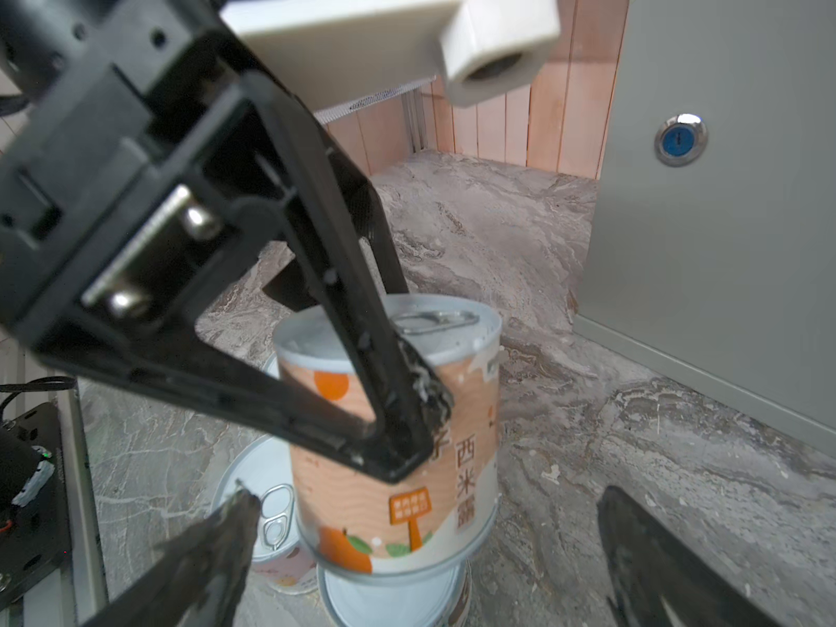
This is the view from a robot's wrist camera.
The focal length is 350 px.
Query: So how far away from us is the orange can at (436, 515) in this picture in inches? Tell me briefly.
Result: It's about 3.7 inches away.
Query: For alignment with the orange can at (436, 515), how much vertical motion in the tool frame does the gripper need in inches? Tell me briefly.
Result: 0.1 inches down relative to the gripper axis.
